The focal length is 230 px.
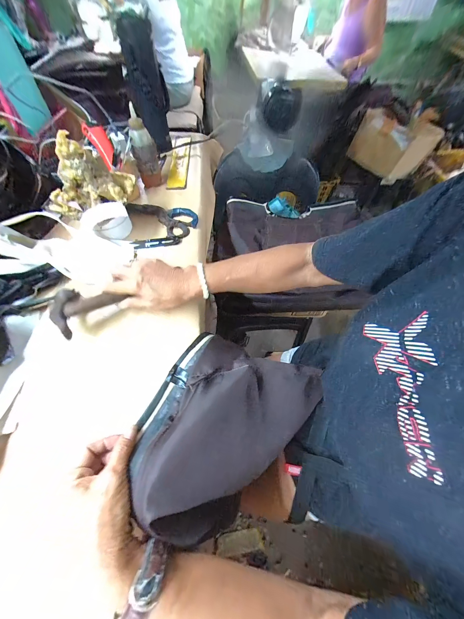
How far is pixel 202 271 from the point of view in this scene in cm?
32.7

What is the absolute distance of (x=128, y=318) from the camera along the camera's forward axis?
0.368 meters

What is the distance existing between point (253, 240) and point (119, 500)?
55.9 cm

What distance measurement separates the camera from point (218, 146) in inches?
30.50

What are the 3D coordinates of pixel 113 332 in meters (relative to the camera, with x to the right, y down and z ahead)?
(-0.192, 0.037, 0.364)

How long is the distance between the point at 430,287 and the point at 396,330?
4.5cm

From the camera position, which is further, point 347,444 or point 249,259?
point 249,259

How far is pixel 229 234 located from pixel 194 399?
468mm

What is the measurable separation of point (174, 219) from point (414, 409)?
1.566 ft

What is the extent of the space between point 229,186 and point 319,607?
0.948 meters

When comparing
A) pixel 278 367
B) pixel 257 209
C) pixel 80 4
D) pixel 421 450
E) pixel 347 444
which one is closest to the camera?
pixel 421 450

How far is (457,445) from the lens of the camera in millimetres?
146

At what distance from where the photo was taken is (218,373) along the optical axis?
30.4 cm

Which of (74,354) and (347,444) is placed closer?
(347,444)

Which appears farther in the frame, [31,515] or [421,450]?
[31,515]

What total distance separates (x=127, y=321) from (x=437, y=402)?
15.08 inches

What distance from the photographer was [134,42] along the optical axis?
0.450m

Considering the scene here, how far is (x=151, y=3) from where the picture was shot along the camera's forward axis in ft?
4.102

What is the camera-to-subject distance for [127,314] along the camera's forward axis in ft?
1.205

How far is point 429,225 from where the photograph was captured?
0.645 ft

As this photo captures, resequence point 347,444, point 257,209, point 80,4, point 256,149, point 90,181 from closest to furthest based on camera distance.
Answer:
1. point 347,444
2. point 90,181
3. point 257,209
4. point 256,149
5. point 80,4

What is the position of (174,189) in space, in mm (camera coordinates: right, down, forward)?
(-139, -287, 541)

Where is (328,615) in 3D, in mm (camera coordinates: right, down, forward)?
(81, 257, 189)
